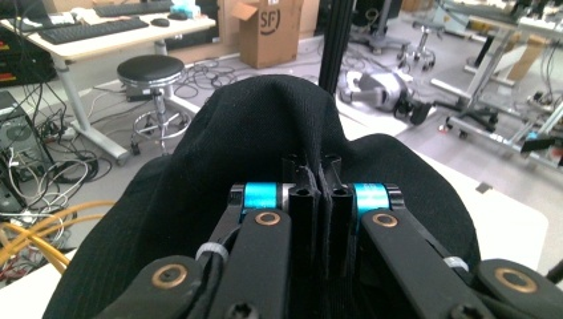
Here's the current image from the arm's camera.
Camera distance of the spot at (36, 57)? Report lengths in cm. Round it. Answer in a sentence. From the look of it, the spot at (36, 57) is 215 centimetres from the camera.
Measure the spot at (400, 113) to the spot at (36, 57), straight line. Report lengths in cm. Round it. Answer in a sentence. The direct distance between the spot at (400, 113) and the spot at (36, 57) works out to 275 centimetres.
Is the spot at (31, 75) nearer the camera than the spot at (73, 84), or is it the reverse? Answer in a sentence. Between the spot at (31, 75) and the spot at (73, 84), the one more in the foreground is the spot at (73, 84).
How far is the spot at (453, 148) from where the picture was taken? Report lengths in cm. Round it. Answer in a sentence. The scene depth at the spot at (453, 148) is 195 centimetres.
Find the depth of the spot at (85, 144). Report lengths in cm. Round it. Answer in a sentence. The distance between the lens and the spot at (85, 144) is 169 centimetres.
